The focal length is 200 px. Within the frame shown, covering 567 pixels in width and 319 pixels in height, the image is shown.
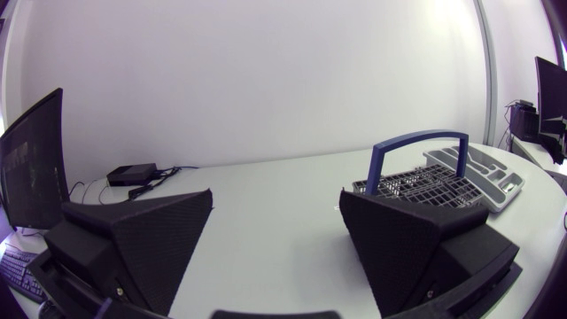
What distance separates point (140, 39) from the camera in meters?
0.644

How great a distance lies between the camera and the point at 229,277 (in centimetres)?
28.6

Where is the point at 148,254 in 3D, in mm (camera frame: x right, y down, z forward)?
(-42, 37, 50)

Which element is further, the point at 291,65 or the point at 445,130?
the point at 291,65

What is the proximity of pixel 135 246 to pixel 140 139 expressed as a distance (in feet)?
3.058

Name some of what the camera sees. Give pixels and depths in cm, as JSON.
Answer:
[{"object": "basket", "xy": [415, 180], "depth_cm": 29.2}]

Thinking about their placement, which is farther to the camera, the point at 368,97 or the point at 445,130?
the point at 368,97

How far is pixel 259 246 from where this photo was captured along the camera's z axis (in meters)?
0.361

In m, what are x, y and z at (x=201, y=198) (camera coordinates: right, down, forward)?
(-0.036, 0.026, 0.090)

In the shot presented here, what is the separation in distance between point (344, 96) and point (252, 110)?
368mm

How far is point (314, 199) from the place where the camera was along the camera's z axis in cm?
50.6

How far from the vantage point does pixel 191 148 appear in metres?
0.799

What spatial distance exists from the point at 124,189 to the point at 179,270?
0.838m

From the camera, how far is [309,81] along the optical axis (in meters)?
0.737

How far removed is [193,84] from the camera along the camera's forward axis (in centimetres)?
72.2

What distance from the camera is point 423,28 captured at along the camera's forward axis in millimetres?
660

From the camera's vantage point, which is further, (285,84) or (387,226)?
(285,84)

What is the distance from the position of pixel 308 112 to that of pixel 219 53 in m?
0.419
